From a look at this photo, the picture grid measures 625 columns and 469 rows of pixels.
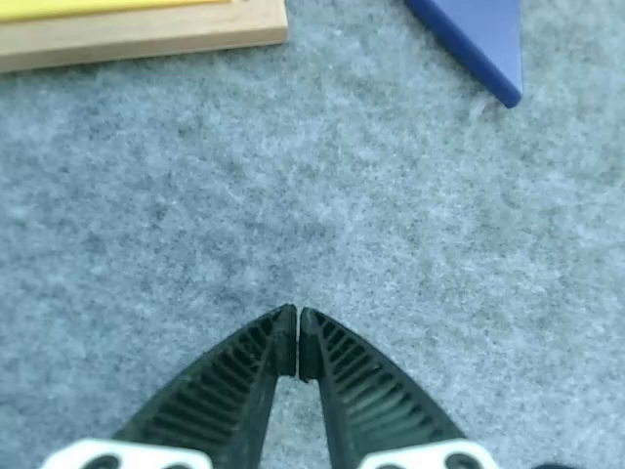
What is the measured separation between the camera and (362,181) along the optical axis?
140mm

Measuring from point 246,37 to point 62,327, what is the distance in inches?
3.92

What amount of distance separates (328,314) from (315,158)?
49 mm

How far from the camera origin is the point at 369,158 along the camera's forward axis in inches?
5.57

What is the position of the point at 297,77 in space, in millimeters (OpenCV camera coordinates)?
(-9, -50, 141)

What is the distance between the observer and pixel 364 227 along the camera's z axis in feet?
0.456

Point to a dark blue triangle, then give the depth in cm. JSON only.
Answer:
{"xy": [479, 33], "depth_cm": 14.7}

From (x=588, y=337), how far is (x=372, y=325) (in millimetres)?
73

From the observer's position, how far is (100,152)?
5.12 inches

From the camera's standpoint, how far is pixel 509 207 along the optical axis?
146 millimetres

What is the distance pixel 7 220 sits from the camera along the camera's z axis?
0.125 meters

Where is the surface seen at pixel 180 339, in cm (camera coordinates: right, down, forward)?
(-4.2, 3.0, 12.8)

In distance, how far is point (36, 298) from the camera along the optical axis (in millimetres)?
123

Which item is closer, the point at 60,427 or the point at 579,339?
the point at 60,427

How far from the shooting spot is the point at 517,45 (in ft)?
0.486

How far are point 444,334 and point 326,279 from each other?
4.1cm

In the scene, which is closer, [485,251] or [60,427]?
[60,427]
